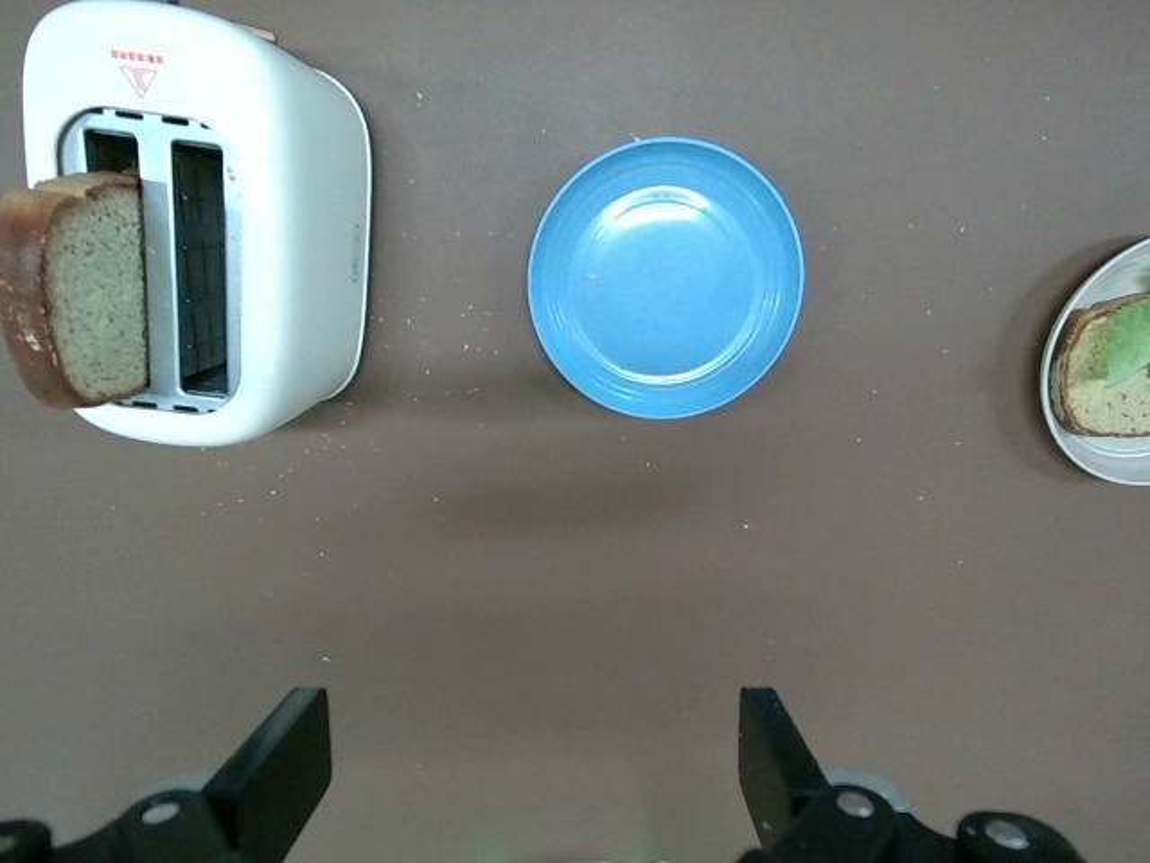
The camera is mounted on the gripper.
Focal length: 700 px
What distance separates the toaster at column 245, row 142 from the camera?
~34.2 cm.
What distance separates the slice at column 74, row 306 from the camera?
~30.9 cm.
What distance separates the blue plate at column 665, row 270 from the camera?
~51.3 cm.
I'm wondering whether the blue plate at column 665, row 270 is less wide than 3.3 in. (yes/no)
No.
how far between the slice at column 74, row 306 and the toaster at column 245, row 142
~11.1 cm.
